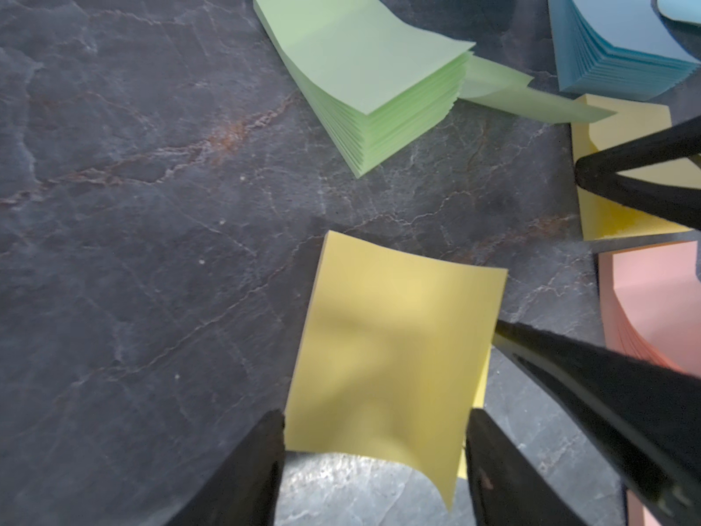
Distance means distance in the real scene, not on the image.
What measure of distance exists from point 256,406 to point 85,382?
0.182 feet

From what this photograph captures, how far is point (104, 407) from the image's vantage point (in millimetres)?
105

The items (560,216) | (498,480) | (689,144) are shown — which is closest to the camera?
(498,480)

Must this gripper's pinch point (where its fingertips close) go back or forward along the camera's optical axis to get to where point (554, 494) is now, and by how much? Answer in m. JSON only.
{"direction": "back", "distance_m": 0.035}

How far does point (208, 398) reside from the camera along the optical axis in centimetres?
11.2

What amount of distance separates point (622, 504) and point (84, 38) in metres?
0.320

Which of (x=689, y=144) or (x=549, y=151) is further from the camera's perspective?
(x=549, y=151)

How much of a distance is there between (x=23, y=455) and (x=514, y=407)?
0.619ft

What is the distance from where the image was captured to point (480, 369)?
0.091m

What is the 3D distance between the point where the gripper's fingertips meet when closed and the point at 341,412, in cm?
1.8

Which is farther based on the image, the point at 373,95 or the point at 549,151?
the point at 549,151

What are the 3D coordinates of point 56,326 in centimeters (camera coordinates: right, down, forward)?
(-9.6, 1.9, 10.3)

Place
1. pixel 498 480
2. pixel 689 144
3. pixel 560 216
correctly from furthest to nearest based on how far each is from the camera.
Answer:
pixel 560 216
pixel 689 144
pixel 498 480

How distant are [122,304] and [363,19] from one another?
140mm

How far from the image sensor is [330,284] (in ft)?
0.392

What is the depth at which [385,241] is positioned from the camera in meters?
0.132

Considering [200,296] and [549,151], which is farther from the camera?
[549,151]

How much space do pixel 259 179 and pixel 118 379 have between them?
82 millimetres

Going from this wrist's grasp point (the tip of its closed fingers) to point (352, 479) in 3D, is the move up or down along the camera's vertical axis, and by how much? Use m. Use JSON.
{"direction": "down", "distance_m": 0.034}

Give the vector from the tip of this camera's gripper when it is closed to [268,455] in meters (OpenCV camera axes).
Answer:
(-0.029, 0.001, -0.011)

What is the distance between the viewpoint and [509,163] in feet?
0.498

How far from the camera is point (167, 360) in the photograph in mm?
110

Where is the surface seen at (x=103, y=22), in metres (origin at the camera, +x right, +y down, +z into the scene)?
(-0.089, -0.082, 0.112)

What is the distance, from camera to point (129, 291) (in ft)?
0.356

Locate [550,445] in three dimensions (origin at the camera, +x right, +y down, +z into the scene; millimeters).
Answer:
(103, 88, 147)

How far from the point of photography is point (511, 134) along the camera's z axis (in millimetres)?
153

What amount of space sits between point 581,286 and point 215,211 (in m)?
0.189
